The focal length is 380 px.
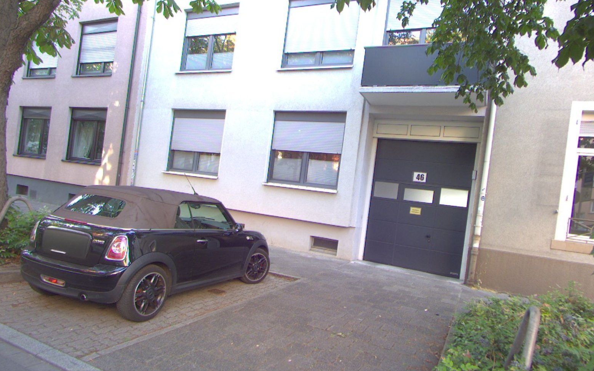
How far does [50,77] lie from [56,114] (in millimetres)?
1684

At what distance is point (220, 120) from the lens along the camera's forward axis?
36.9 feet

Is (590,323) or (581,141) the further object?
(581,141)

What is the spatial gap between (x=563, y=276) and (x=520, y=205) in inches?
59.1

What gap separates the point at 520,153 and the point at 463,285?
2.86 m

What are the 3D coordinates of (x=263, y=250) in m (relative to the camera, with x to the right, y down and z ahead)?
(-0.59, 1.14, 6.79)

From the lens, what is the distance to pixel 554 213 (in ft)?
23.3

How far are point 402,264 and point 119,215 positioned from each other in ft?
22.1

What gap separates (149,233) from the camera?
14.1 ft

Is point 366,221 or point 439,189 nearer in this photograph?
point 439,189

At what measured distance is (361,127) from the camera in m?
9.06

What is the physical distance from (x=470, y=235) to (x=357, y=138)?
3378 mm

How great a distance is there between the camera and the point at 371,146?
30.9ft

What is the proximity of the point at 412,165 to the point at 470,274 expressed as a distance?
9.34ft

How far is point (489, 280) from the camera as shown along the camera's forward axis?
748 cm

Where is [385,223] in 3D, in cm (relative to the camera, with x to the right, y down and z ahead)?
(223, 92, 930)

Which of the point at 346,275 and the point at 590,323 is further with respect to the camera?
the point at 346,275

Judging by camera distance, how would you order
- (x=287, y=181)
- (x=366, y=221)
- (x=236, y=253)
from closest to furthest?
(x=236, y=253) < (x=366, y=221) < (x=287, y=181)

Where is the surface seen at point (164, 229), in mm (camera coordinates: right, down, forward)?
(-1575, 506, 4561)

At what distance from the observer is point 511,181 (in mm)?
7527

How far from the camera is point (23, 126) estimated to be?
16.0 m

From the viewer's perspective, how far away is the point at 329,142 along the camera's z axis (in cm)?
951

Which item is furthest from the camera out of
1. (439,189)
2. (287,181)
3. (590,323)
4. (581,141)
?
(287,181)
